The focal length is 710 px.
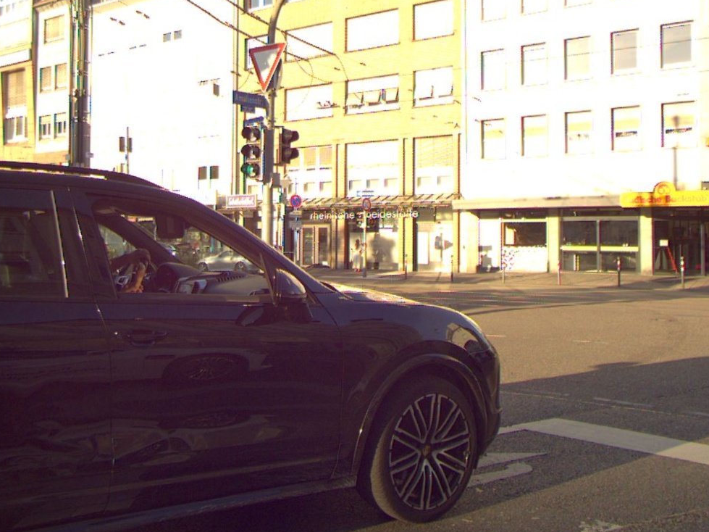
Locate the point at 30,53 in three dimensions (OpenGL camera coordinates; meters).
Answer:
(-22.98, 14.51, -47.34)

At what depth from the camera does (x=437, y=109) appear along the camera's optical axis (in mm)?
34323

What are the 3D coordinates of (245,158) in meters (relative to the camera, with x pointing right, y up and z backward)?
(-1.71, 1.61, -10.96)

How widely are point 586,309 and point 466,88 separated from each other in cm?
2099

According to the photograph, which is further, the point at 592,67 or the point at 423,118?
the point at 423,118

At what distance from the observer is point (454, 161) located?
34113mm

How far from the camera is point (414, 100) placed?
35.1 metres

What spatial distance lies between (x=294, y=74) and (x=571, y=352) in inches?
1229

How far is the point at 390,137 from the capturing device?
3570 cm

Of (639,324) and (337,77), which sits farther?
(337,77)

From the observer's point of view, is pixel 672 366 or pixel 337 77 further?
pixel 337 77

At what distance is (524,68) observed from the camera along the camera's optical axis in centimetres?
3813

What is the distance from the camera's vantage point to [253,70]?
440 inches

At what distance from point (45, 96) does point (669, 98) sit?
3824 centimetres

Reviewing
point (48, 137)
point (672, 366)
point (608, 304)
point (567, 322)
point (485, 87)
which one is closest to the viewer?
point (672, 366)

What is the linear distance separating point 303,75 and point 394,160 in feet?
23.0

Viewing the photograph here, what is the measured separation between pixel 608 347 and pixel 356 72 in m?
28.7

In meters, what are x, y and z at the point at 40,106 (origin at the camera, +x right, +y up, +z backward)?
(-22.19, 10.80, -47.31)

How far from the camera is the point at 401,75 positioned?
115 feet

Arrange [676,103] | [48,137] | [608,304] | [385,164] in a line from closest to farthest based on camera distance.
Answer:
[608,304] → [676,103] → [385,164] → [48,137]

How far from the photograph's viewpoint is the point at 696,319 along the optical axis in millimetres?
12927

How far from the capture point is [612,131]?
31062 mm

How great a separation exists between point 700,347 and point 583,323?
8.15ft
